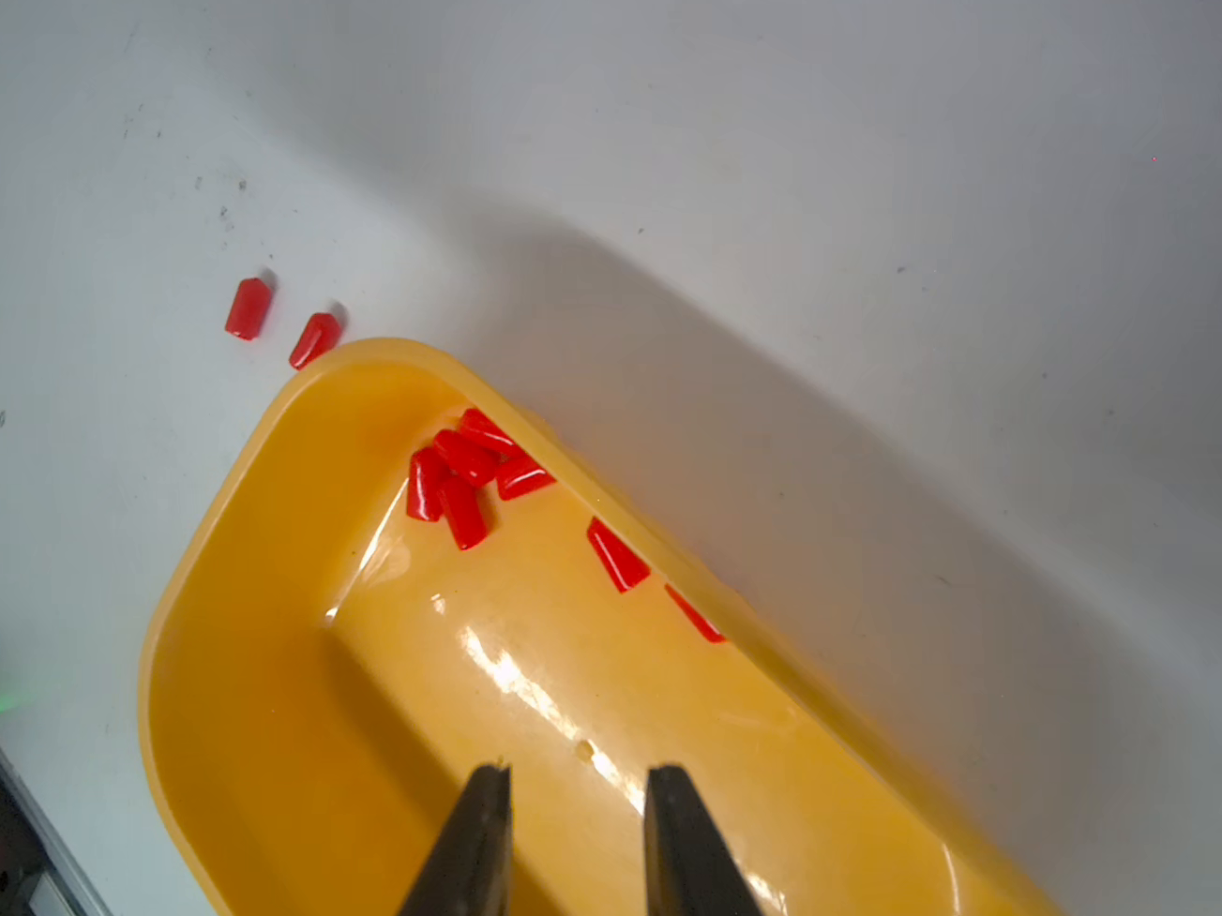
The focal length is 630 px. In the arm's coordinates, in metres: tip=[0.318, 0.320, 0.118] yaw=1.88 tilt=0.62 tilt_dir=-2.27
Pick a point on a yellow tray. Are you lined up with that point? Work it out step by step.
Yellow tray: at (358, 659)
Going straight down, the gripper lands at: (689, 636)
Gap right in the image: about -0.125 m
Gap up in the image: about -0.020 m
Image right, in the arm's axes = (cos(yaw), sin(yaw)) = (cos(1.88), sin(1.88)) = (-0.304, 0.953)
Image up, in the arm's axes = (-sin(yaw), cos(yaw)) = (-0.953, -0.304)
Move = gap right * image right + gap up * image up = -0.125 * (-0.304, 0.953) + (-0.020) * (-0.953, -0.304) = (0.057, -0.113) m
Goal = tip + move = (0.318, 0.320) + (0.057, -0.113) = (0.375, 0.207) m
Distance to move = sqrt(0.057^2 + (-0.113)^2) = 0.127 m
Lined up (within 0.02 m)? 0.127 >= 0.02, so no
